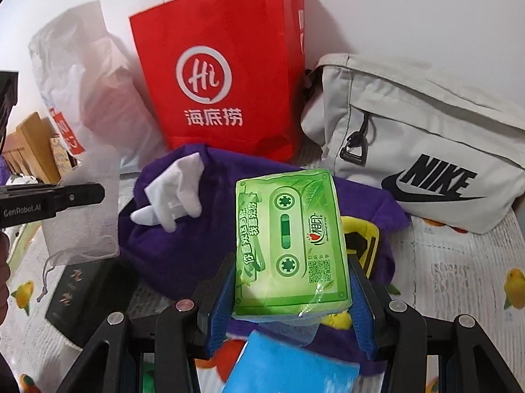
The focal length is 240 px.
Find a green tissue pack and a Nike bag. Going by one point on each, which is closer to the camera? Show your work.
Green tissue pack: at (291, 260), depth ~ 10.7 cm
Nike bag: at (453, 150), depth ~ 23.0 cm
Comparison: 10.7 < 23.0
Closer to the camera: green tissue pack
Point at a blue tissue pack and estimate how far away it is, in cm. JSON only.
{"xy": [283, 392], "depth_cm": 12.7}
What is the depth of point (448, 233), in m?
0.28
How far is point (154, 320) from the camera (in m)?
0.07
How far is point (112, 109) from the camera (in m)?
0.29
